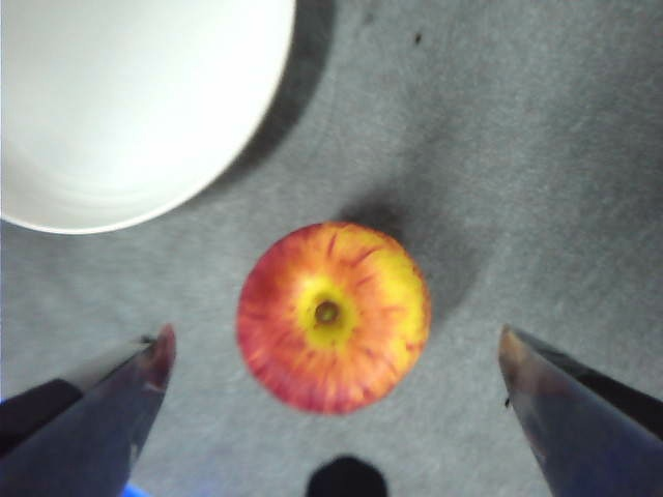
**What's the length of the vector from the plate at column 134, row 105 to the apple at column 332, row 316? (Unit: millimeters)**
They're about 154 millimeters apart.

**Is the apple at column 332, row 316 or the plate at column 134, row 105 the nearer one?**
The apple is closer to the camera.

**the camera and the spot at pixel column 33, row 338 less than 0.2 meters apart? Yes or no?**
No

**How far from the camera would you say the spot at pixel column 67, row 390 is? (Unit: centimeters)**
That's 9.1 centimeters.

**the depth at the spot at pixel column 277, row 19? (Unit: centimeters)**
The spot at pixel column 277, row 19 sits about 20.6 centimeters away.

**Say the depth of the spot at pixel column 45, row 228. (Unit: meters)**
0.213 meters or so.

